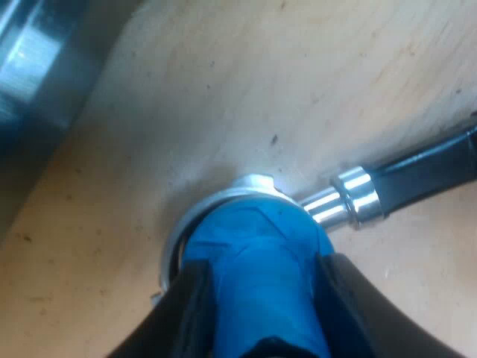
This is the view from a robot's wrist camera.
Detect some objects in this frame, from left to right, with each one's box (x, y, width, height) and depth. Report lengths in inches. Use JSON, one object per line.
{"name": "shiny metal object", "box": [0, 0, 139, 242], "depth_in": 5.3}
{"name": "shiny metal object", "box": [159, 174, 142, 118], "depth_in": 7.4}
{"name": "shiny metal object", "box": [300, 186, 50, 44], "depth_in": 7.2}
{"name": "shiny metal object", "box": [332, 166, 52, 62], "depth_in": 7.1}

